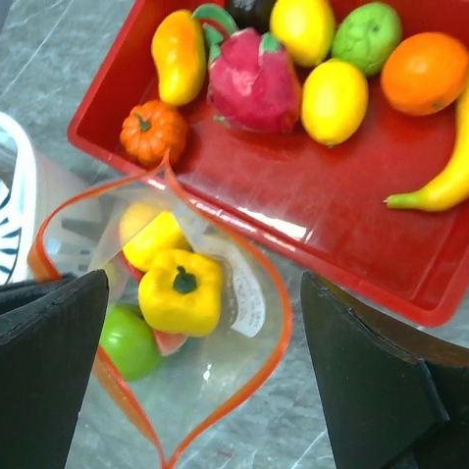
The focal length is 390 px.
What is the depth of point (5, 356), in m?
0.080
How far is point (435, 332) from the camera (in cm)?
37.9
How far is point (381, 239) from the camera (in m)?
0.402
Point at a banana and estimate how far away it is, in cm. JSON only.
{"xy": [458, 147], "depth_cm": 36.8}
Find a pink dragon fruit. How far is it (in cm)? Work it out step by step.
Position in the image: (255, 80)
Endpoints: (252, 131), (258, 33)
Apparent size = √((258 − 252)² + (131 − 33)²) = 98 px
Actual size ≈ 9.7 cm
Distance from the camera = focal length × actual size ÷ apparent size = 390 × 9.7 ÷ 98 = 38.6 cm
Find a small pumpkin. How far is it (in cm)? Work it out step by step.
Position in the image: (153, 132)
Endpoints: (125, 120), (184, 149)
Apparent size = √((184 − 125)² + (149 − 120)²) = 66 px
Actual size ≈ 7.8 cm
Distance from the camera = focal length × actual size ÷ apparent size = 390 × 7.8 ÷ 66 = 46.1 cm
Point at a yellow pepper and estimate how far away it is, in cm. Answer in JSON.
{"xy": [180, 291], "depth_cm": 31.9}
